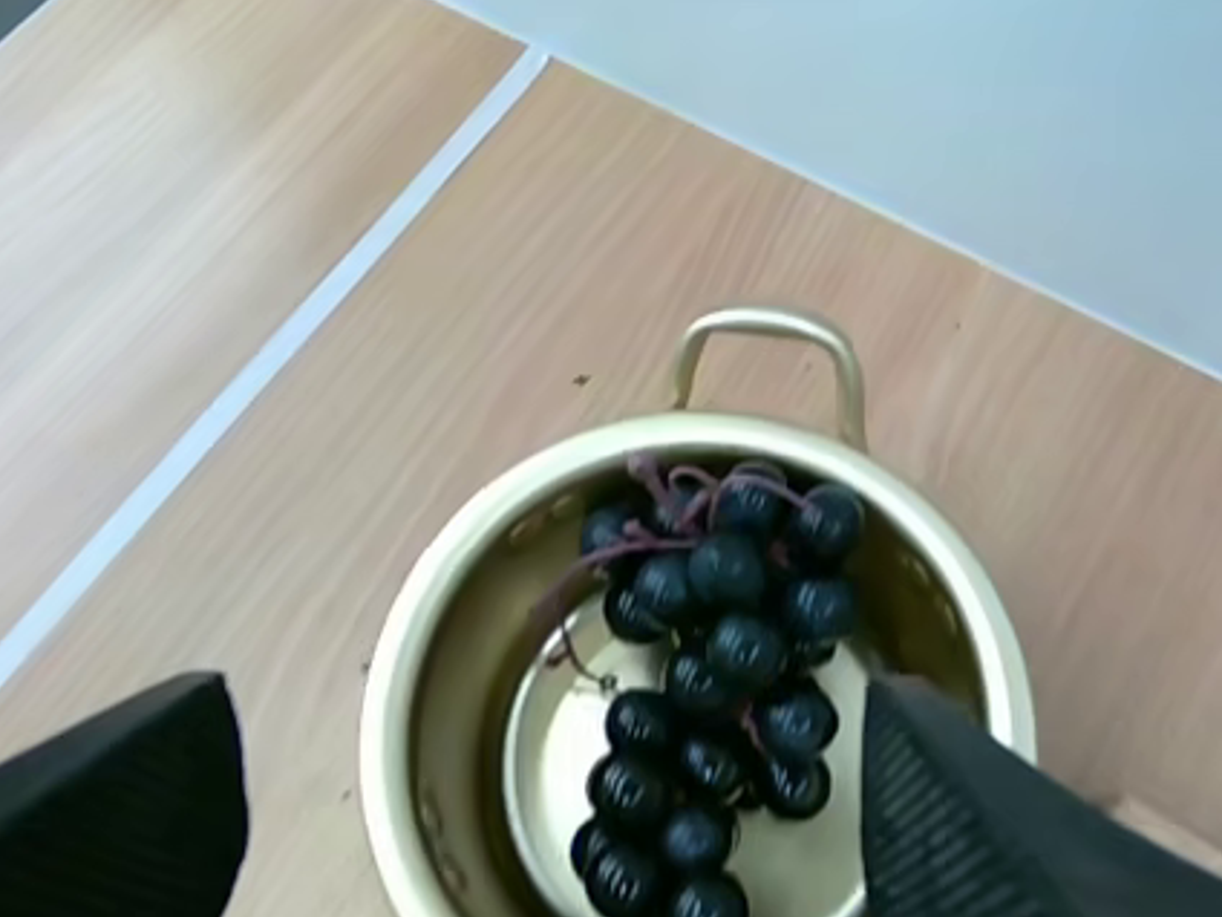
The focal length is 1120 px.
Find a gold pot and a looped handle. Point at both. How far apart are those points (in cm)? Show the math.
Gold pot: at (479, 733), depth ≈ 31.9 cm
Looped handle: at (704, 330), depth ≈ 30.5 cm
Gap across the image ≈ 13.1 cm
Depth gap = 31.9 − 30.5 = 1.4 cm
Distance = √(gap across the image² + depth gap²) = √(13.1² + 1.4²) = 13.2 cm
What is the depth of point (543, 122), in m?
0.453
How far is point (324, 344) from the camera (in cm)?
41.4
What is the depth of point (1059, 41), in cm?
30.2
